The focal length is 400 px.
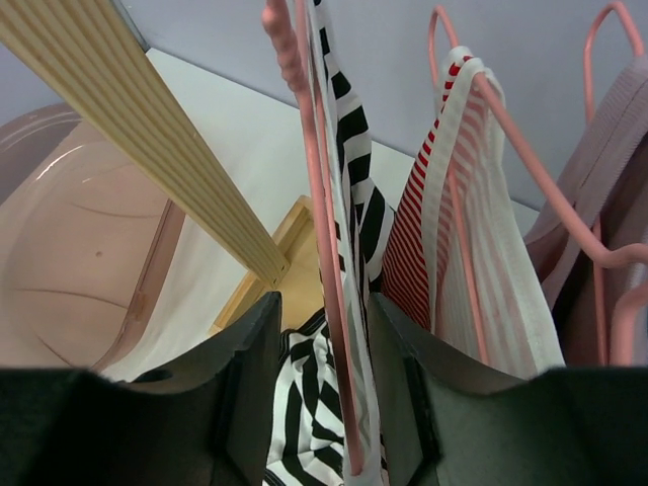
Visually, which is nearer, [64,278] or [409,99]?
[409,99]

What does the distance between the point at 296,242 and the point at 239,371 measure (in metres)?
0.524

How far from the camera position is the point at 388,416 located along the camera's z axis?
98mm

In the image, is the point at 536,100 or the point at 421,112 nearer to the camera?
the point at 536,100

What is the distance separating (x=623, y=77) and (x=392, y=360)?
0.179 m

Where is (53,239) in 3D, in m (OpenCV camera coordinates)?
(-0.455, -0.013, 0.650)

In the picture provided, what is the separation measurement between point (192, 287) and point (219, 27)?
1.368ft

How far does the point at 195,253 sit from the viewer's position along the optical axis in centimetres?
62.1

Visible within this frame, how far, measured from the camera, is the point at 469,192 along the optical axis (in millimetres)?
207

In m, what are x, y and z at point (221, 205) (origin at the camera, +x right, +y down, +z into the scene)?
(-0.095, -0.037, 0.351)

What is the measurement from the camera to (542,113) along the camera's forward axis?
17.84 inches

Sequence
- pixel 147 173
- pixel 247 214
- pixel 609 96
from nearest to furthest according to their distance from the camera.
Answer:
pixel 609 96, pixel 147 173, pixel 247 214

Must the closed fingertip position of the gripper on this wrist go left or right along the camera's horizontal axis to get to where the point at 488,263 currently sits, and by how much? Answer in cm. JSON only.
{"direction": "right", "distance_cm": 8.0}

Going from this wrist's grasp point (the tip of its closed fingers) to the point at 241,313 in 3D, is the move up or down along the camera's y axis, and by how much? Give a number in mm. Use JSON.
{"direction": "down", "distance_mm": 72}

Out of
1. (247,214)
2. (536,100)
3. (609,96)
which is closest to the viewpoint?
(609,96)

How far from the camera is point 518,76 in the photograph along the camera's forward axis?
42.9 cm

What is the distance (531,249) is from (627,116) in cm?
10.8

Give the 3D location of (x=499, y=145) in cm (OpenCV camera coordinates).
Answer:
(7.8, -4.6, 17.9)

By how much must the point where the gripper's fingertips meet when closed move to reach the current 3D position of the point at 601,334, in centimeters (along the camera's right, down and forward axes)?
(12.9, 2.1, 3.3)

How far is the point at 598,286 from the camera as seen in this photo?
189mm

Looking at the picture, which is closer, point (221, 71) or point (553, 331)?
point (553, 331)

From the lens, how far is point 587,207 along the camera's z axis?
0.648 feet

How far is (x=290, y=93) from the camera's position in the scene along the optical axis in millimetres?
689

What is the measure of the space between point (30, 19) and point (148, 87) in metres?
0.067

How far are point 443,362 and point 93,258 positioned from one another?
67.8cm

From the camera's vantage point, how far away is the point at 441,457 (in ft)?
0.199

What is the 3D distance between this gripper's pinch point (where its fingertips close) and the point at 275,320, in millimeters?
26
